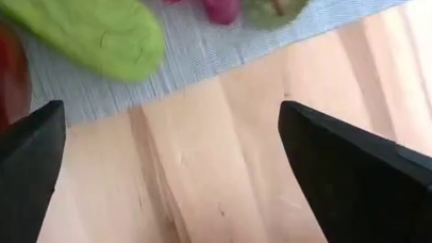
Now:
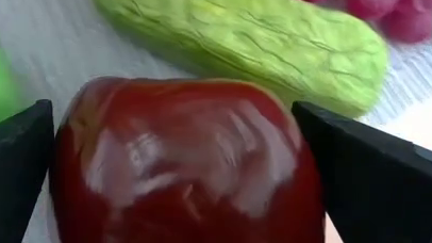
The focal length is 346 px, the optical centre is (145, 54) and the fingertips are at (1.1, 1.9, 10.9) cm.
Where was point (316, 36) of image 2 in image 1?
[98, 15]
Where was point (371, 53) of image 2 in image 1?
[141, 36]
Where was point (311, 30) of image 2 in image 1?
[95, 9]
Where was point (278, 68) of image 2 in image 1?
[59, 37]
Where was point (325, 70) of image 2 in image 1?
[97, 45]
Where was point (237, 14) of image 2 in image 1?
out of view
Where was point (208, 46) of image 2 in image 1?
[6, 8]
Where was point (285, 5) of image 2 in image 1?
out of view
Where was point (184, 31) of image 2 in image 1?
out of view
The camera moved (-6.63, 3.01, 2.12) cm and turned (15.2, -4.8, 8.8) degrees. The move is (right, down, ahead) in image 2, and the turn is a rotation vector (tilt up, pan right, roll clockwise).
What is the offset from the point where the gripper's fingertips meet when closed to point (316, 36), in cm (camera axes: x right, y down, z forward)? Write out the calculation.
Same point in image 1: (98, 15)
Lens distortion: small
Without the rotation = (98, 15) rotated by (-15.2, 4.8, -8.8) degrees = (129, 112)
Shift in x = 129 - 316 = -187 px
Pixels from centre = 129 - 145 = -16 px
Depth = (focal length * move right - pixels from centre * move ahead) / shift = (346 * (-6.63) - (-16) * 2.12) / (-187) = (-2293.98 - (-33.92)) / (-187) = -2260.06 / (-187) = 12.1 cm
Right of the camera = (x - centre x) * depth / focal length = (316 - 145) * 12.1 / 346 = 6.0 cm
Down from the camera = (y - centre y) * depth / focal length = (36 - 54) * 12.1 / 346 = -0.6 cm
Offset = (right, down, depth) - fingertips = (6.0, -0.6, 12.1) - (1.1, 1.9, 10.9) = (4.9, -2.5, 1.2) cm
Between the fingers? no
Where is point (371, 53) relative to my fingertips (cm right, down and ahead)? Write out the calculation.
Same point in image 1: (141, 36)
Lens distortion: small
Without the rotation = (141, 36) rotated by (-15.2, 4.8, -8.8) degrees = (175, 127)
Shift in x = 175 - 371 = -196 px
Pixels from centre = 175 - 145 = 30 px
Depth = (focal length * move right - pixels from centre * move ahead) / shift = (346 * (-6.63) - 30 * 2.12) / (-196) = (-2293.98 - 63.6) / (-196) = -2357.58 / (-196) = 12.0 cm
Right of the camera: about 8.0 cm
Down from the camera: about 0.0 cm
Offset = (right, down, depth) - fingertips = (8.0, 0.0, 12.0) - (1.1, 1.9, 10.9) = (6.9, -1.9, 1.1) cm
Between the fingers? no
